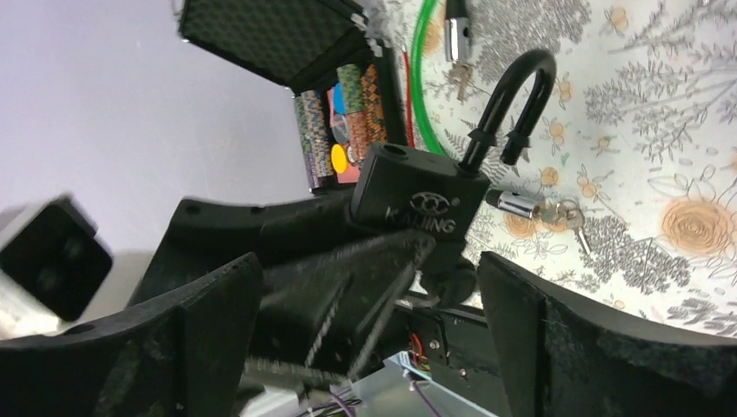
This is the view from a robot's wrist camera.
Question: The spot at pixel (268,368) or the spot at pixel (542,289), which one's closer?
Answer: The spot at pixel (542,289).

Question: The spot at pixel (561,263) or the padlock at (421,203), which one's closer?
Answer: The padlock at (421,203).

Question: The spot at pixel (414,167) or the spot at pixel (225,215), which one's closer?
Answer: The spot at pixel (414,167).

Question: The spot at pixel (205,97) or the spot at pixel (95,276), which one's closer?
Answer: The spot at pixel (95,276).

